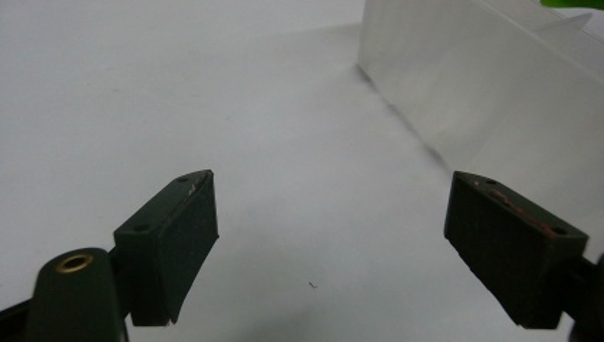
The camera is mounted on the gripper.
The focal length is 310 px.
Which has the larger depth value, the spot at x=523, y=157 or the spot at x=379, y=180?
spot at x=379, y=180
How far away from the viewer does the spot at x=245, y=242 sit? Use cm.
16.1
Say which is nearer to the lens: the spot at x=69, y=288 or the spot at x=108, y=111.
spot at x=69, y=288
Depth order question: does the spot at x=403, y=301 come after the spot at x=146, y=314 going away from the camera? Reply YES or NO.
YES
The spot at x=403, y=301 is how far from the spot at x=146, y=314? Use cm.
12.3
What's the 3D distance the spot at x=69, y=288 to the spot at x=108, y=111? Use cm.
18.3
